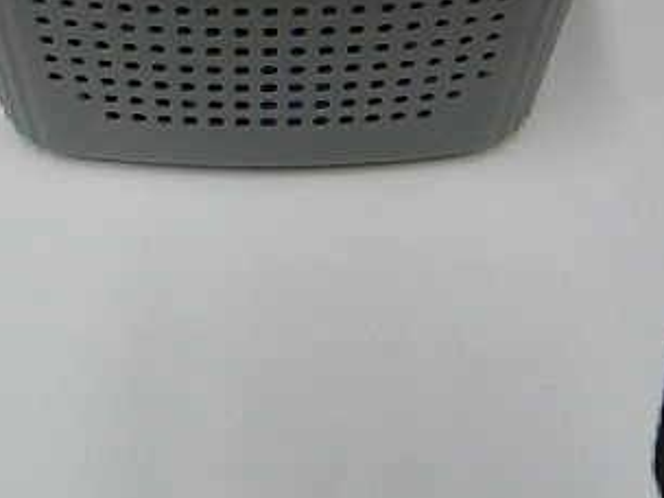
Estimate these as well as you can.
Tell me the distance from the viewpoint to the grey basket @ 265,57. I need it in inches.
15.2 in.
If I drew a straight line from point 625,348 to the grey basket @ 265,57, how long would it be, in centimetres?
17.0 cm.
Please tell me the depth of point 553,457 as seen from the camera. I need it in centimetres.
39.2 cm.
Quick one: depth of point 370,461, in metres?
0.386 m.
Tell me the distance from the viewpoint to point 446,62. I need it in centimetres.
40.2 cm.
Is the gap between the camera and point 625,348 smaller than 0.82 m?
Yes.
